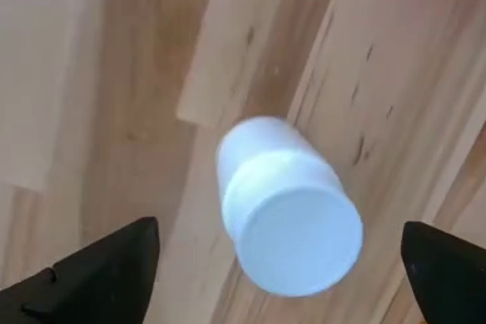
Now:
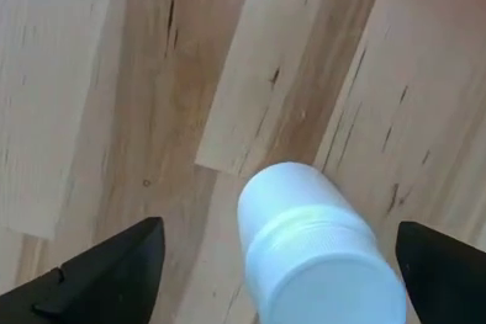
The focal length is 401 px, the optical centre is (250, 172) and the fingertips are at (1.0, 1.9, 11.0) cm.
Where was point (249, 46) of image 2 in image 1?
[226, 7]
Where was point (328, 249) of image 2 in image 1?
[294, 184]
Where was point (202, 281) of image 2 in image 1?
[185, 227]
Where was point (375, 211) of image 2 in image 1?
[344, 162]
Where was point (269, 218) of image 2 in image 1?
[241, 165]
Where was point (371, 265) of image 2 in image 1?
[333, 196]
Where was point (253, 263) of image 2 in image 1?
[229, 206]
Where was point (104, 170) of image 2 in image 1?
[90, 125]
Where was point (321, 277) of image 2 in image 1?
[288, 206]
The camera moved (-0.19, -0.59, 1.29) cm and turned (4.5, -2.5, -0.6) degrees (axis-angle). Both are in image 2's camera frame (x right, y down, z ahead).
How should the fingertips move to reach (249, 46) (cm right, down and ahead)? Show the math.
In image 1: (226, 7)
Lens distortion: small
Without the rotation = (226, 7) rotated by (-4.5, 2.5, 0.6) degrees = (245, 43)
Shift in x = 245 - 249 = -4 px, too small to triangulate
Depth by eye ≈ 14.3 cm
Right of the camera = (x - centre x) × depth / focal length = (249 - 250) × 14.3 / 401 = 0.0 cm
Down from the camera = (y - centre y) × depth / focal length = (46 - 172) × 14.3 / 401 = -4.5 cm
From the fingertips = (right, down, depth) - fingertips = (0.0, -4.5, 14.3) - (1.0, 1.9, 11.0) = (-1.0, -6.4, 3.3) cm
Between the fingers? no
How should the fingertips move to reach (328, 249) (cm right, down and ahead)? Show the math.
In image 1: (294, 184)
Lens distortion: small
Without the rotation = (294, 184) rotated by (-4.5, 2.5, 0.6) degrees = (312, 216)
Shift in y = 216 - 249 = -33 px
Pixels from centre = 216 - 172 = 44 px
Depth = (focal length × move down - pixels from centre × move ahead) / shift = (401 × (-0.59) - 44 × 1.29) / (-33) = (-236.59 - 56.76) / (-33) = -293.35 / (-33) = 8.9 cm
Right of the camera = (x - centre x) × depth / focal length = (328 - 250) × 8.9 / 401 = 1.7 cm
Down from the camera = (y - centre y) × depth / focal length = (249 - 172) × 8.9 / 401 = 1.7 cm
From the fingertips = (right, down, depth) - fingertips = (1.7, 1.7, 8.9) - (1.0, 1.9, 11.0) = (0.7, -0.2, -2.1) cm
Between the fingers? yes
